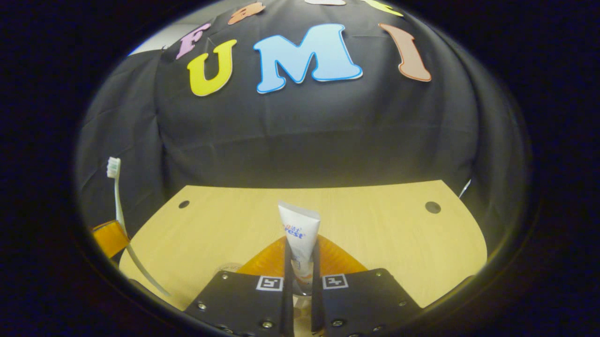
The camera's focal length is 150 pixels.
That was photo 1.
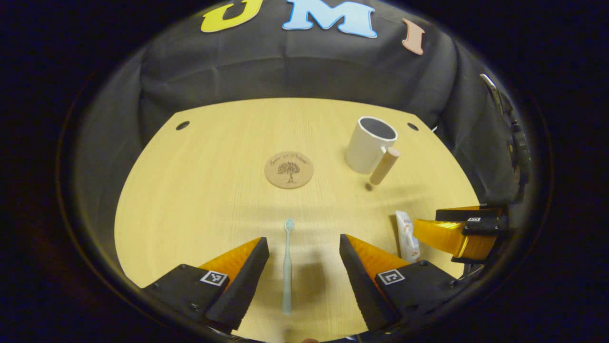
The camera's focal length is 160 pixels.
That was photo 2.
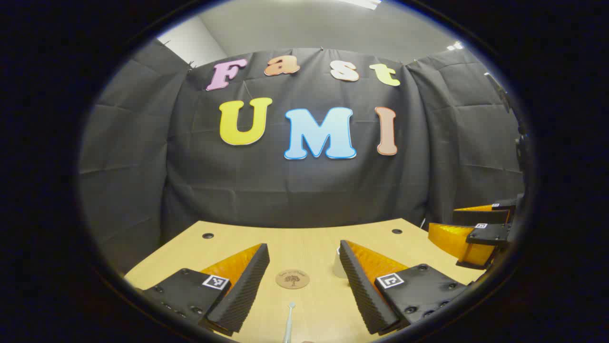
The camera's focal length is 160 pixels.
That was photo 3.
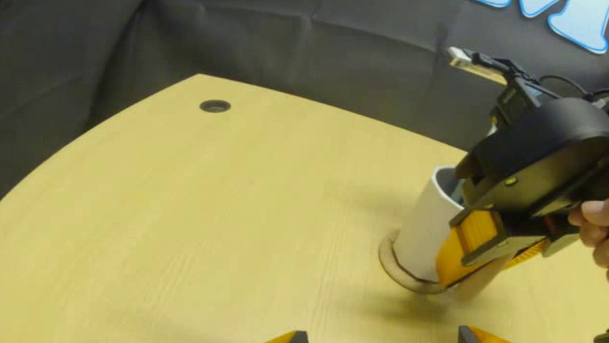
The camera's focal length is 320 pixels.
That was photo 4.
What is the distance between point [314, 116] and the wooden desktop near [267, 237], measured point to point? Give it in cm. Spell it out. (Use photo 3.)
sixty centimetres
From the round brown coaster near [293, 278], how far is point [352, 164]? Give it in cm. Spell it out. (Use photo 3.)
fifty-six centimetres
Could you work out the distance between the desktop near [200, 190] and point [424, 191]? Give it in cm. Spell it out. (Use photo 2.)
forty-seven centimetres
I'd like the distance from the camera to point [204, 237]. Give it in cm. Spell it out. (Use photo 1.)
thirty-one centimetres
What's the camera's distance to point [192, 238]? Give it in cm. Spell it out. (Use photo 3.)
thirty-seven centimetres
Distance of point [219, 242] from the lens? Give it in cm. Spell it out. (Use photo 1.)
thirty centimetres
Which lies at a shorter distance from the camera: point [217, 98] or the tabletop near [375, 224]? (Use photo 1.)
the tabletop near [375, 224]
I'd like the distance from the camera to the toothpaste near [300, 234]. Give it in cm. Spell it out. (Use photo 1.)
eleven centimetres
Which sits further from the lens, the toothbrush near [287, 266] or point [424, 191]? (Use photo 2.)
point [424, 191]
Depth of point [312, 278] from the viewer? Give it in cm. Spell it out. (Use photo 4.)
twenty-nine centimetres
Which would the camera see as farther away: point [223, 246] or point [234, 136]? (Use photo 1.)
point [234, 136]
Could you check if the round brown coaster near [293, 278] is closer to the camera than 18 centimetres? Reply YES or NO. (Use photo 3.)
NO
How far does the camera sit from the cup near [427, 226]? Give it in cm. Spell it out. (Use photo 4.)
twenty-six centimetres
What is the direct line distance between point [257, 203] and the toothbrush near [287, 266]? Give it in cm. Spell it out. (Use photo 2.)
twelve centimetres
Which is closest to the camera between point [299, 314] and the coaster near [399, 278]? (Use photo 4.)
point [299, 314]
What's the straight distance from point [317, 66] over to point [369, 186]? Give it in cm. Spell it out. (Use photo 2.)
fifty-two centimetres
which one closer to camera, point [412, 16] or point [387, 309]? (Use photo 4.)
point [387, 309]
